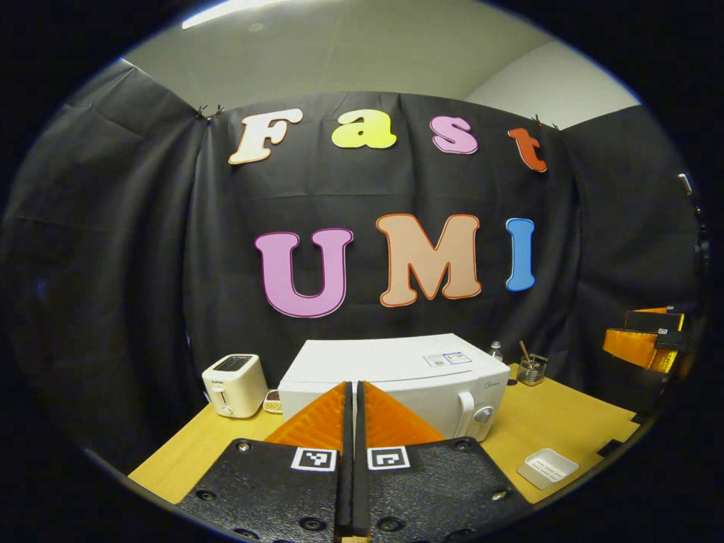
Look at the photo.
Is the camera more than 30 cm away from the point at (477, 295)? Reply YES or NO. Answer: YES.
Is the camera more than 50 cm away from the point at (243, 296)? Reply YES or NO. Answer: YES.
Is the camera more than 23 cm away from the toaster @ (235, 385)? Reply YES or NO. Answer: YES.
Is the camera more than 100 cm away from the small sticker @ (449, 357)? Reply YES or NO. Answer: NO.
